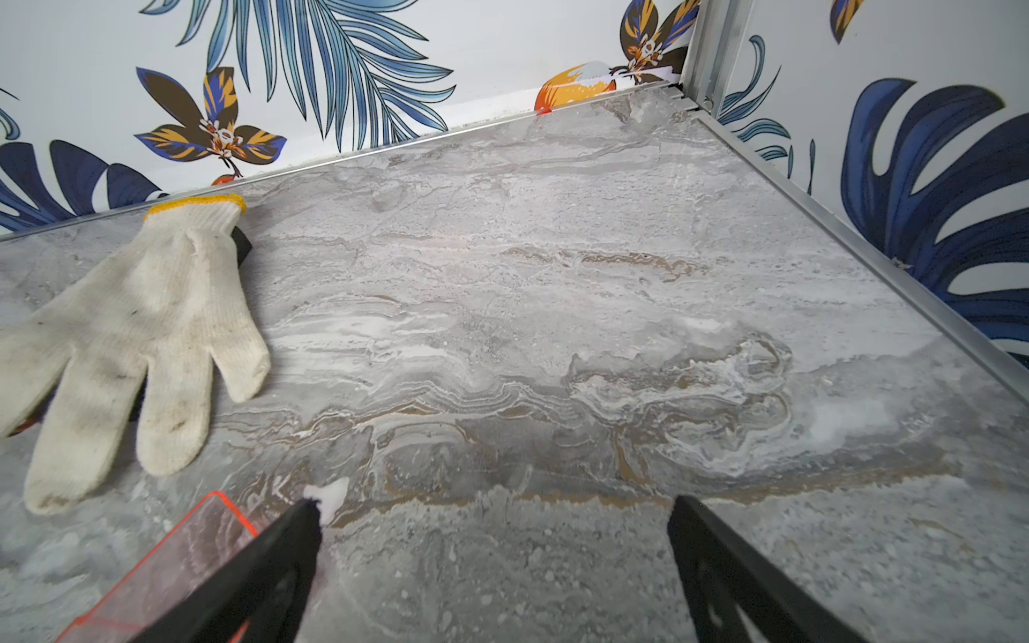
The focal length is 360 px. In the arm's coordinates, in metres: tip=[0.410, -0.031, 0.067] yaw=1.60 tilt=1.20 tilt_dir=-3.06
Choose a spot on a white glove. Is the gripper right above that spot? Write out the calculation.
White glove: pixel (140, 344)
Spot straight below the gripper: (519, 564)
Offset right in the image ≈ -0.215 m
Offset up in the image ≈ 0.099 m
Image right, in the arm's axes = (cos(yaw), sin(yaw)) = (cos(1.60), sin(1.60)) = (-0.029, 1.000)
Image up, in the arm's axes = (-sin(yaw), cos(yaw)) = (-1.000, -0.029)
Move = offset right · image right + offset up · image up = -0.215 · (-0.029, 1.000) + 0.099 · (-1.000, -0.029) = (-0.093, -0.218) m
Goal = tip + move = (0.410, -0.031) + (-0.093, -0.218) = (0.317, -0.249) m
Length of the move = √((-0.093)² + (-0.218)²) = 0.237 m
Lined up (within 0.02 m)? 0.237 ≥ 0.02, so no
